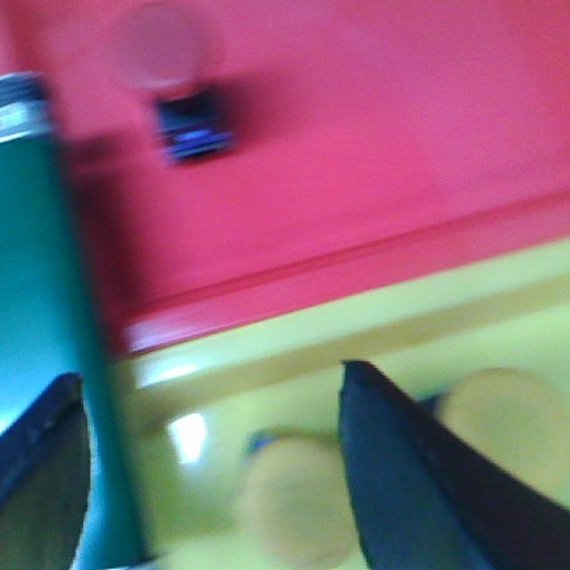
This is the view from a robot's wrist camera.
the yellow tray @ [543, 309] left or right of hand: right
the yellow tray @ [543, 309] offset from the fingertips along pointing direction: 6 inches
